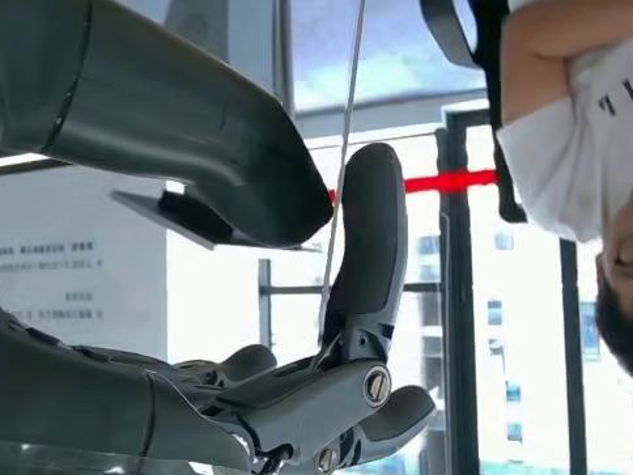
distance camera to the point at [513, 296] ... 118.0 in
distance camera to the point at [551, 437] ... 112.3 in
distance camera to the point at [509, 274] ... 119.0 in
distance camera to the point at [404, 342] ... 126.4 in
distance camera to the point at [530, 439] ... 114.1 in
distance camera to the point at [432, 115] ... 129.5 in
